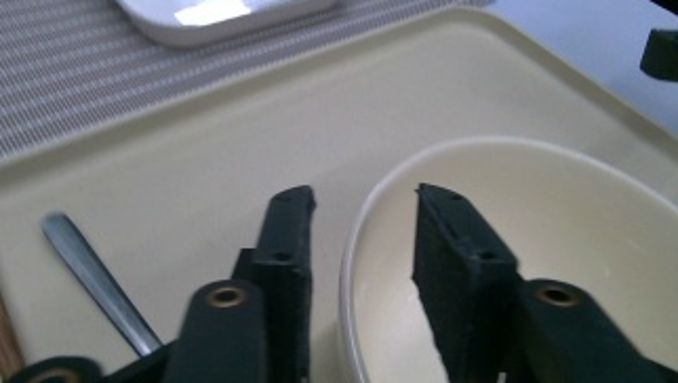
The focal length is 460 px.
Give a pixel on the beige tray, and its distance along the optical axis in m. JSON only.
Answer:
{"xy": [217, 146], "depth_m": 0.205}

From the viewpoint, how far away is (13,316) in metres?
0.141

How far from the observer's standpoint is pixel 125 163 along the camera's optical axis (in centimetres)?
18.8

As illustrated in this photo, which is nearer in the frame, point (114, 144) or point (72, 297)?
point (72, 297)

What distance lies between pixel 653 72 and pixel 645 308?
0.131 meters

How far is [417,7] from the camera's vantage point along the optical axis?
1.072 feet

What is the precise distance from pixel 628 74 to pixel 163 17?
31.2cm

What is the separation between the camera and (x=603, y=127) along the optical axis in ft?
0.916

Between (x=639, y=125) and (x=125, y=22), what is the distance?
11.85 inches

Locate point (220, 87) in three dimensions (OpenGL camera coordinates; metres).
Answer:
(-0.056, 0.049, -0.211)

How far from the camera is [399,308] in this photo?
170 millimetres

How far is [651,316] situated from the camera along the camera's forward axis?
5.72 inches

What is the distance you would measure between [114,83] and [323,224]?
0.409 feet

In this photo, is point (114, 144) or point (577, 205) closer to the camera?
point (577, 205)

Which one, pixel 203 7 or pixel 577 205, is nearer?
pixel 577 205

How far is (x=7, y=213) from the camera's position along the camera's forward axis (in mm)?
162

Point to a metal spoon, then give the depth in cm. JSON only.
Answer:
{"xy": [93, 276], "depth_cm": 15.4}

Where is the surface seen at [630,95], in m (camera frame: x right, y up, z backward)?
(0.194, 0.064, -0.312)

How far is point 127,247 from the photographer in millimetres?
165

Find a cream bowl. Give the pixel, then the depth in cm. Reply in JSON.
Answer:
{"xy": [554, 261], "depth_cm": 16.9}
